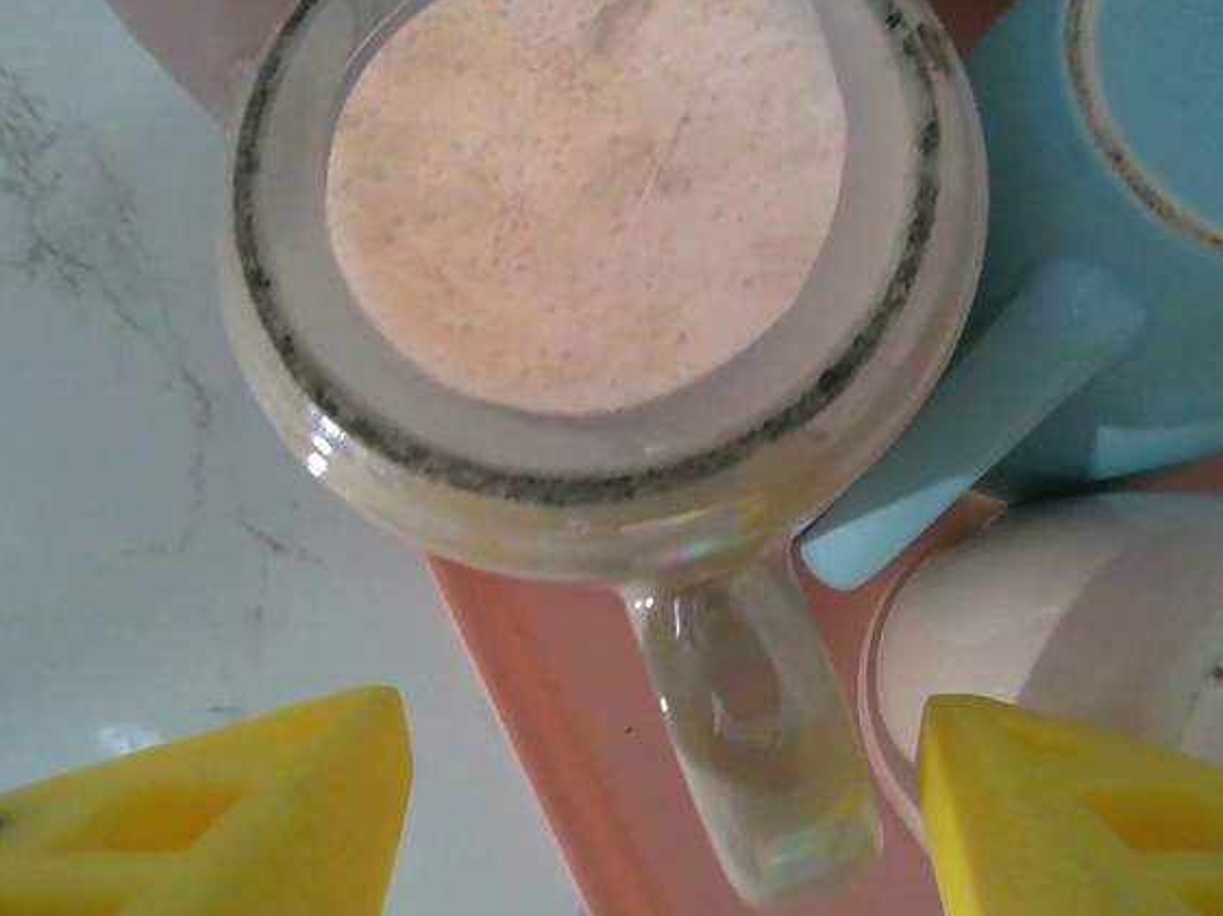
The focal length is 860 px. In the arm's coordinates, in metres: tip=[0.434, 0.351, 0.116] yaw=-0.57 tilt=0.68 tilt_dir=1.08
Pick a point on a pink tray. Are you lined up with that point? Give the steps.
Pink tray: at (556, 655)
Where the gripper would land if it went straight down: (664, 733)
Error right in the picture ≈ -0.030 m
Error up in the picture ≈ 0.004 m
Picture right, in the arm's axes = (cos(yaw), sin(yaw)) = (cos(-0.57), sin(-0.57)) = (0.842, -0.540)
Picture up, in the arm's axes = (-sin(yaw), cos(yaw)) = (0.540, 0.842)
Move = error right × picture right + error up × picture up = -0.030 × (0.842, -0.540) + 0.004 × (0.540, 0.842) = (-0.023, 0.020) m
Goal = tip + move = (0.434, 0.351) + (-0.023, 0.020) = (0.411, 0.371) m
Distance to move = √((-0.023)² + 0.020²) = 0.030 m
Lined up (within 0.02 m)? 0.030 ≥ 0.02, so no
